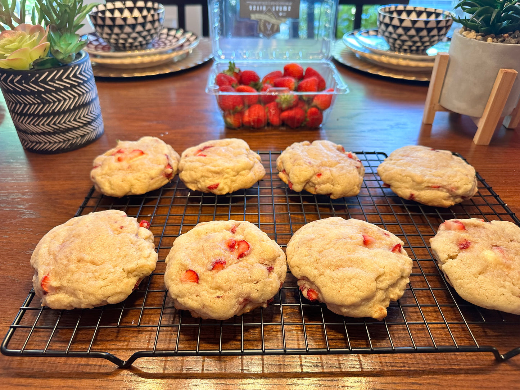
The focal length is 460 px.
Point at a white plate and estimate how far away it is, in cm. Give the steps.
Location: (150, 58)
Endpoints: (90, 61), (197, 44)
Size in the image = sqrt((197 - 90)^2 + (61 - 44)^2) = 108 px
Actual size: about 21.4 cm
Distance from the camera = focal length * actual size / size in the image = 460 * 21.4 / 108 = 91.1 cm
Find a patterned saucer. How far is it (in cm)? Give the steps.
Location: (154, 47)
Endpoints: (85, 50), (185, 40)
Size in the image = sqrt((185 - 85)^2 + (50 - 40)^2) = 100 px
Actual size: about 20.5 cm
Distance from the camera = focal length * actual size / size in the image = 460 * 20.5 / 100 = 94.3 cm
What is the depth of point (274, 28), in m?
0.881
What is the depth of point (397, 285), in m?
0.493
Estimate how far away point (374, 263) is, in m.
0.489
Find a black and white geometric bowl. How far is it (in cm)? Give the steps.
Location: (412, 26)
Endpoints: (377, 25), (449, 28)
Size in the image = sqrt((449 - 377)^2 + (28 - 25)^2) = 72 px
Actual size: about 13.5 cm
Distance from the camera = focal length * actual size / size in the image = 460 * 13.5 / 72 = 86.2 cm
